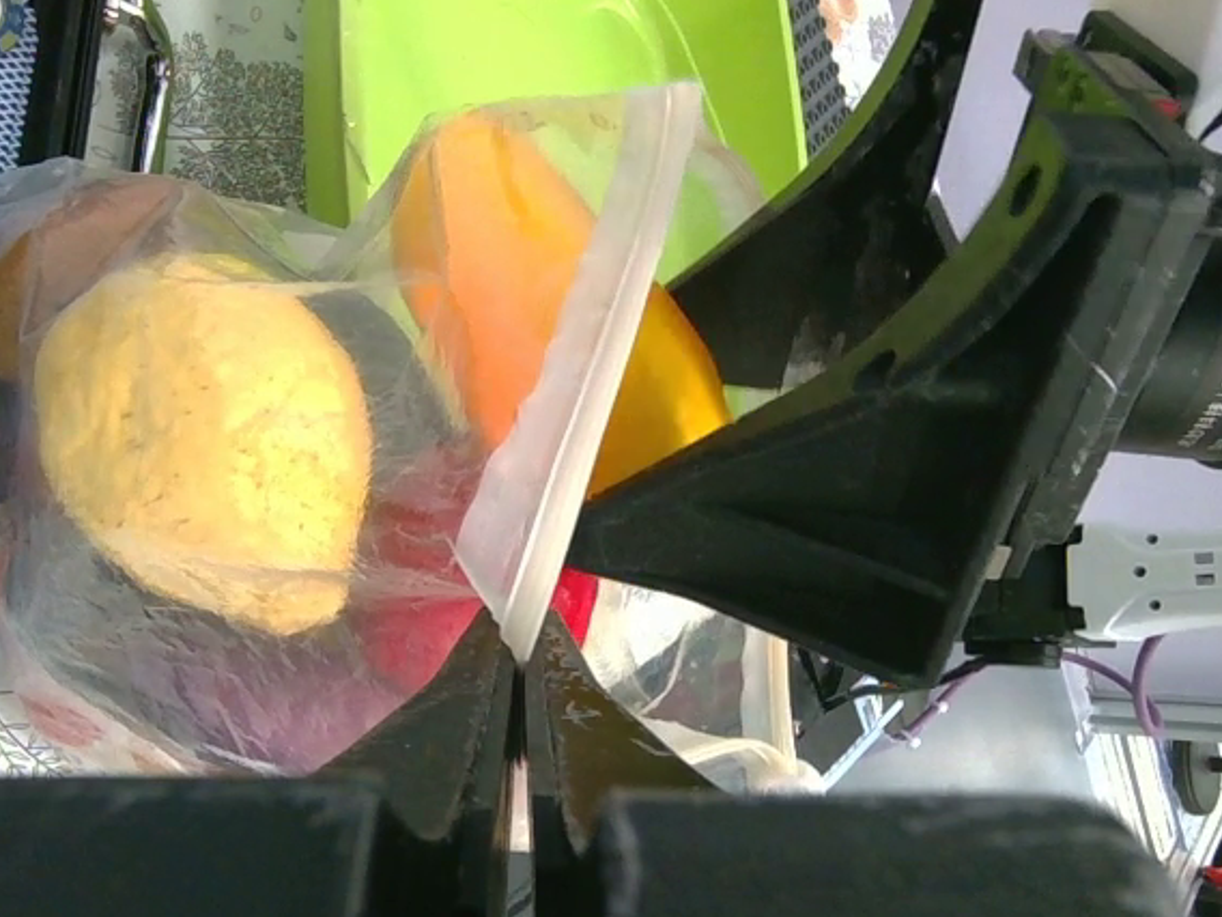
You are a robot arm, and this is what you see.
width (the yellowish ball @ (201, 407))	8 cm.
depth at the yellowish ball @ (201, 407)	19 cm.
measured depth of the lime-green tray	43 cm.
